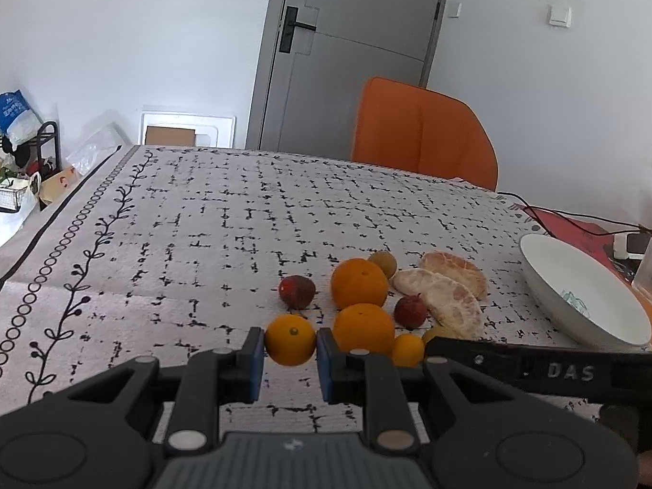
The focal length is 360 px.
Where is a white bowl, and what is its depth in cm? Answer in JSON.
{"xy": [586, 300], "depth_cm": 32.2}
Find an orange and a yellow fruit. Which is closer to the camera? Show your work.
Orange: pixel (358, 280), depth: about 23.8 cm
Yellow fruit: pixel (289, 337), depth: about 13.9 cm
Compare the depths: 13.9 < 23.8
Closer to the camera: yellow fruit
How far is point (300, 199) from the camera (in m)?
0.40
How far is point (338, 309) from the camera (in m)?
0.26
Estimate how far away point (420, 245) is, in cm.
35.9
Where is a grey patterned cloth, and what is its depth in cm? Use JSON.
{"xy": [169, 253], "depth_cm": 26.9}
